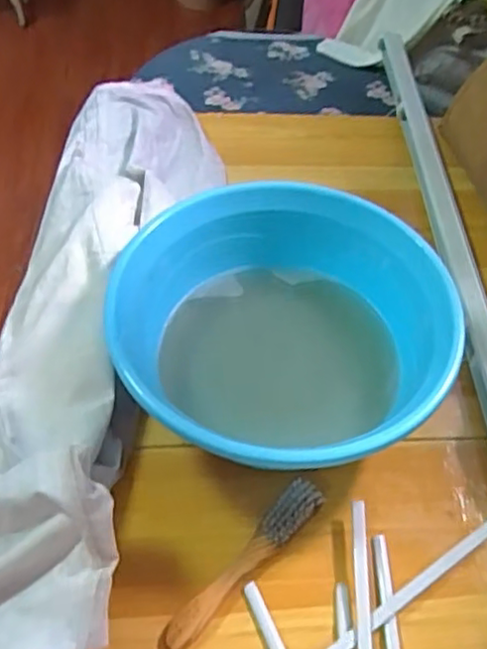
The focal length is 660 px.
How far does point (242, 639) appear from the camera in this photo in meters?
0.590

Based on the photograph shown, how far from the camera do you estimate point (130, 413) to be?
69.2cm

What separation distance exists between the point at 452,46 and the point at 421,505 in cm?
89.7

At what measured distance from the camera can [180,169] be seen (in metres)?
0.931

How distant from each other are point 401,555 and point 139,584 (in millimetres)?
251

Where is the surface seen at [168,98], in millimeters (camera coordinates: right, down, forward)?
(-111, -334, 985)

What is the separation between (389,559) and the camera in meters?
0.633

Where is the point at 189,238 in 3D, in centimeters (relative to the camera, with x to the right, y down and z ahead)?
(-6.1, -9.8, 76.1)

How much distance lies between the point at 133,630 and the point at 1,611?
0.390 ft

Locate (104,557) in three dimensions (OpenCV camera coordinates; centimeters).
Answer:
(-11.0, 18.6, 53.7)

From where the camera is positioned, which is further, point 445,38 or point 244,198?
point 445,38

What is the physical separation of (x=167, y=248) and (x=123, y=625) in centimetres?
38.3

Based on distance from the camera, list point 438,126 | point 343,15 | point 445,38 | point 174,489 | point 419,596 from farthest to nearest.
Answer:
point 343,15 > point 445,38 > point 438,126 > point 174,489 > point 419,596

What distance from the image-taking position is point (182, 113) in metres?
0.990

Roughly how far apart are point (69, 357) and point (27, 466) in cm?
16.5

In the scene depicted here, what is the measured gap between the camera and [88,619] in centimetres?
51.3

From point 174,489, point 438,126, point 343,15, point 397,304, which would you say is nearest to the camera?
point 174,489

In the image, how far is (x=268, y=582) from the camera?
2.037ft

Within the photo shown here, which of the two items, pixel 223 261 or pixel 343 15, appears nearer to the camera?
pixel 223 261

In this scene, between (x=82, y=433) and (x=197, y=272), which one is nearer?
(x=82, y=433)

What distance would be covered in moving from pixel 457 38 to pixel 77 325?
0.904 meters

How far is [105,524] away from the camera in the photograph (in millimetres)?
540

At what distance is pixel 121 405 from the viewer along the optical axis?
2.239 ft
